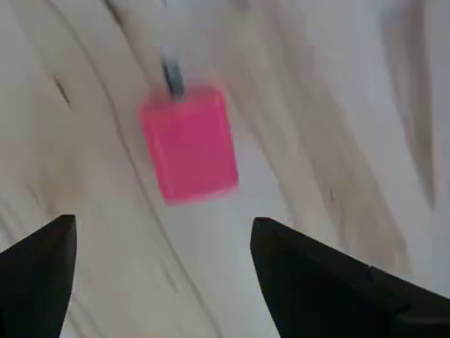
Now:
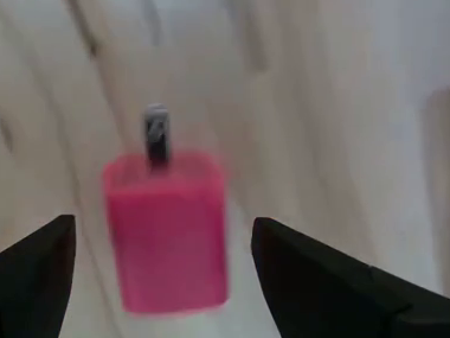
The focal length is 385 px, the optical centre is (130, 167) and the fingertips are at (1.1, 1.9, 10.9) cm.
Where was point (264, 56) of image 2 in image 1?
[247, 3]
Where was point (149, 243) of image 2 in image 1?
[177, 151]
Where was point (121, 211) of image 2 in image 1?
[154, 133]
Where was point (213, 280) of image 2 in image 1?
[227, 169]
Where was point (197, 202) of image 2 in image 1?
[209, 118]
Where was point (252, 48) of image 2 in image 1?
out of view
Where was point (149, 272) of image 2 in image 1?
[180, 170]
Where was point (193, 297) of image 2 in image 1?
[214, 182]
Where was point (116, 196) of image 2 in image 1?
[149, 123]
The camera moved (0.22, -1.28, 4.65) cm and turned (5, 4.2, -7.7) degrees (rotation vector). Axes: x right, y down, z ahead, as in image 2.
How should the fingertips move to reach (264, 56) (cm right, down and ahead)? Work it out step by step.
Same point in image 1: (247, 3)
Lens distortion: small
Without the rotation = (247, 3) rotated by (-5, -4.2, 7.7) degrees = (231, 58)
Parallax in x = 231 - 264 = -33 px
Pixels from centre = 231 - 130 = 101 px
Depth = (focal length * move right - pixels from centre * move ahead) / parallax = (385 * 0.22 - 101 * 4.65) / (-33) = (84.7 - 469.65) / (-33) = -384.95 / (-33) = 11.7 cm
Right of the camera = (x - centre x) * depth / focal length = (264 - 130) * 11.7 / 385 = 4.1 cm
Down from the camera = (y - centre y) * depth / focal length = (56 - 167) * 11.7 / 385 = -3.4 cm
Offset = (right, down, depth) - fingertips = (4.1, -3.4, 11.7) - (1.1, 1.9, 10.9) = (3.0, -5.3, 0.8) cm
Between the fingers? no
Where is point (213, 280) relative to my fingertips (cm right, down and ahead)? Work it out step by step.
Same point in image 1: (227, 169)
Lens distortion: small
Without the rotation = (227, 169) rotated by (-5, -4.2, 7.7) degrees = (195, 213)
Parallax in y = 213 - 280 = -67 px
Pixels from centre = 213 - 167 = 46 px
Depth = (focal length * move down - pixels from centre * move ahead) / parallax = (385 * (-1.28) - 46 * 4.65) / (-67) = (-492.8 - 213.9) / (-67) = -706.7 / (-67) = 10.5 cm
Right of the camera = (x - centre x) * depth / focal length = (213 - 130) * 10.5 / 385 = 2.3 cm
Down from the camera = (y - centre y) * depth / focal length = (280 - 167) * 10.5 / 385 = 3.1 cm
Offset = (right, down, depth) - fingertips = (2.3, 3.1, 10.5) - (1.1, 1.9, 10.9) = (1.2, 1.2, -0.4) cm
Between the fingers? maybe
